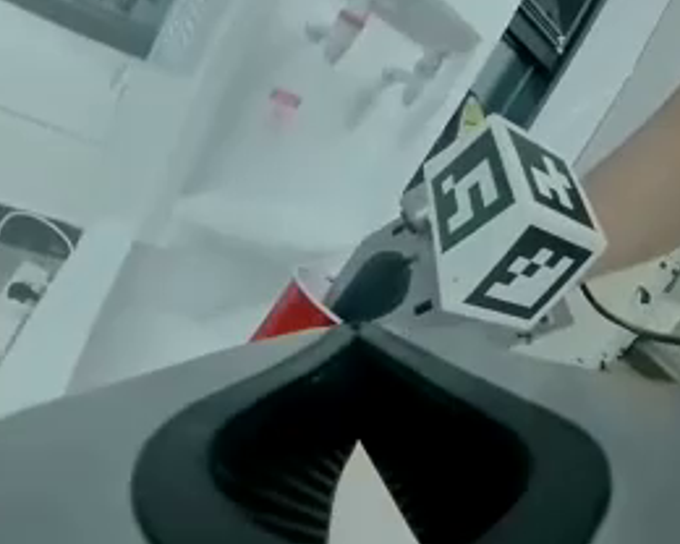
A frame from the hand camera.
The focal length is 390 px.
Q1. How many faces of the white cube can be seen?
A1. Three faces of the cube can be seen.

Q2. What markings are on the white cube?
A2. Black and white square marker patterns

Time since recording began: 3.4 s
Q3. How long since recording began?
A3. It has been 3.4 s since recording began.

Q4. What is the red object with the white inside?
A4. It is a cup.

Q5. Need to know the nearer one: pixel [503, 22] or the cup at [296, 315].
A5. The cup at [296, 315]

